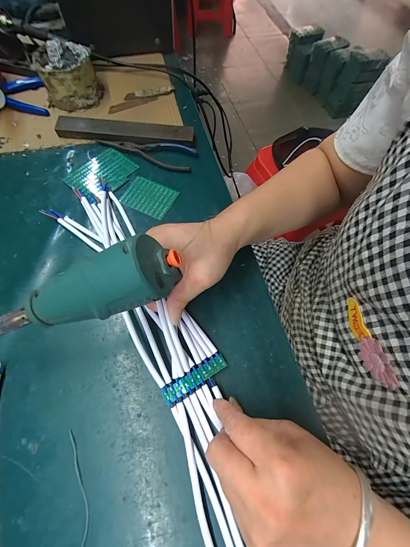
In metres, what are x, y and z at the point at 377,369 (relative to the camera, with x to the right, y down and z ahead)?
(0.139, 0.078, 0.198)

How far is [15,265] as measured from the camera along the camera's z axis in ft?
1.00

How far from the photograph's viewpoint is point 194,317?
28.5 cm

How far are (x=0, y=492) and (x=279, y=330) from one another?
30.3 cm

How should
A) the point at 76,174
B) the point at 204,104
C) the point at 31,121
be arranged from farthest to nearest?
the point at 204,104 > the point at 31,121 > the point at 76,174

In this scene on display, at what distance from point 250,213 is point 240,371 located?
16.9 centimetres

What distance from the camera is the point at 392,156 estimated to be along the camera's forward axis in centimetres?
20.3

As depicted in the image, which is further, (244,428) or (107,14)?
(107,14)

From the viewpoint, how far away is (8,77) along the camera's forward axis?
0.44 meters

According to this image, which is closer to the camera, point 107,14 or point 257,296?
point 257,296

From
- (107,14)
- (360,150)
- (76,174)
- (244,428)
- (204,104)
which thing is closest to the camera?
(244,428)

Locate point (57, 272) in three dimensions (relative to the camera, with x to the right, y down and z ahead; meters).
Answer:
(-0.183, -0.001, 0.305)

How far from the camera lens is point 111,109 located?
423 mm

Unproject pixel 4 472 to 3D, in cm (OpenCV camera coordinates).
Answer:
(-18.1, 18.0, 22.3)

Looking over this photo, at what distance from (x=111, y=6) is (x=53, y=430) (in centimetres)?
71.2

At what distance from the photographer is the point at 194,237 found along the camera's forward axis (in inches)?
8.56

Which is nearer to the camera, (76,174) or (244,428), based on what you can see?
(244,428)

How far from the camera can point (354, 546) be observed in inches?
6.17

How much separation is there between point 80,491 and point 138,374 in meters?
0.10

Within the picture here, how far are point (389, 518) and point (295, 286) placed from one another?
0.857 feet

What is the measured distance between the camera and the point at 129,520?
0.697 ft

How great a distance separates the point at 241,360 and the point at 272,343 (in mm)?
40

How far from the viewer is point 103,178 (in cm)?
36.3
